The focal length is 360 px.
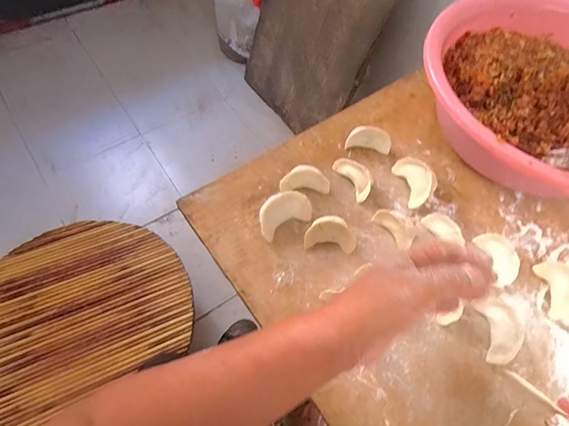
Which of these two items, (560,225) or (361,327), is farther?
(560,225)

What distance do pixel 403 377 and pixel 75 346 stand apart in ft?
1.876

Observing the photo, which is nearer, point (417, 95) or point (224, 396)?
point (224, 396)

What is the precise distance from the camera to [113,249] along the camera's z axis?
2.331 ft

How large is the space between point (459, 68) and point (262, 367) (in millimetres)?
413

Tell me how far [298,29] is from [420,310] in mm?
839

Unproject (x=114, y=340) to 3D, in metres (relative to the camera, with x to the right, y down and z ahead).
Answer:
(-0.313, 0.235, 0.651)

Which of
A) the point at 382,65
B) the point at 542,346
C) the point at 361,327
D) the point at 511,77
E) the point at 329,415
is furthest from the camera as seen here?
the point at 382,65

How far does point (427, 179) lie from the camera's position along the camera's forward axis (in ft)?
1.400

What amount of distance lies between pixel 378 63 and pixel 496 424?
0.725 m

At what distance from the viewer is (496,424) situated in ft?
1.083

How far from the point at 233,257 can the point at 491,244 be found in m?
0.289

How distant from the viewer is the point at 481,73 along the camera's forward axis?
432mm

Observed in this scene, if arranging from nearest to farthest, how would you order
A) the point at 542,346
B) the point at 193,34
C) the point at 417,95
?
the point at 542,346, the point at 417,95, the point at 193,34

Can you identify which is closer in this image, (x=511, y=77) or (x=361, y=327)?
(x=361, y=327)

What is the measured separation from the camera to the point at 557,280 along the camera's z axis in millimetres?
388

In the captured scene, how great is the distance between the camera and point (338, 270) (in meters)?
0.396

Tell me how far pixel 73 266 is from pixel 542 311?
29.23 inches

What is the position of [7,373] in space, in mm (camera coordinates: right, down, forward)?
(-464, 270, 593)

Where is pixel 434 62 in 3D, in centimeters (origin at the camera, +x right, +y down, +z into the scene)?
(17.2, -17.4, 40.9)

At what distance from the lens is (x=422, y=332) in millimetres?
368

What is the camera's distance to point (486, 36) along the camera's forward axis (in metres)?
0.464

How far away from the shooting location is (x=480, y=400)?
33.8cm
